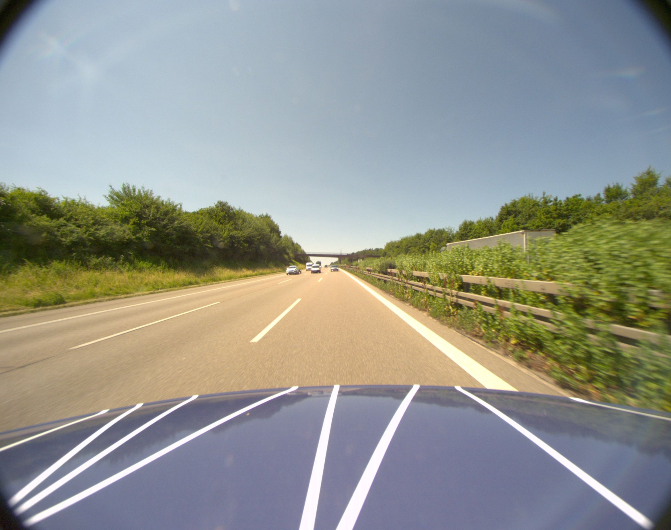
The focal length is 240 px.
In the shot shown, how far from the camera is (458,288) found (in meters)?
6.35

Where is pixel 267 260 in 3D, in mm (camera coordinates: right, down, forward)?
(-20060, -1939, 68215)

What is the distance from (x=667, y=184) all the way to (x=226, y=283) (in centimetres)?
4416

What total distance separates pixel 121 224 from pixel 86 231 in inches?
203

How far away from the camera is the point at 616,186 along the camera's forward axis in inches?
1003

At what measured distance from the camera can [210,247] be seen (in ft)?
125

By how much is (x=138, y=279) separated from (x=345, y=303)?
19668 mm

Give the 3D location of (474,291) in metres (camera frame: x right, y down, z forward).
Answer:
(3.34, 0.57, 5.73)

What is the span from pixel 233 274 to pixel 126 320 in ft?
96.3

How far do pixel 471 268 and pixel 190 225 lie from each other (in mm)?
35252

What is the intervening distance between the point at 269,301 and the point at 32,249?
1780 cm

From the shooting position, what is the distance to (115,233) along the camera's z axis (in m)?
21.3

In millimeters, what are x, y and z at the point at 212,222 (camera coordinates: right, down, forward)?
(-21019, -7670, 39776)

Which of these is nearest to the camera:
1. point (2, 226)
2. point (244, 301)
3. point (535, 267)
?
point (535, 267)

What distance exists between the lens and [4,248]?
1426 centimetres

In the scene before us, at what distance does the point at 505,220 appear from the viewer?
1524 inches

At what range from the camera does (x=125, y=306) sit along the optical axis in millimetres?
11630

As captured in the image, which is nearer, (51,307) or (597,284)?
(597,284)

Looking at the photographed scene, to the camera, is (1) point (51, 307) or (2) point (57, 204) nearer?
(1) point (51, 307)

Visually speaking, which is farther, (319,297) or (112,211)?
(112,211)

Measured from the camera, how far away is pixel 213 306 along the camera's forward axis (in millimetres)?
10522

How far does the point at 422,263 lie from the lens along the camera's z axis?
10.3 metres

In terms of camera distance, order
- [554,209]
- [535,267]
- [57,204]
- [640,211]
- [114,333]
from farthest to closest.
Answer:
[554,209] > [640,211] > [57,204] > [114,333] > [535,267]
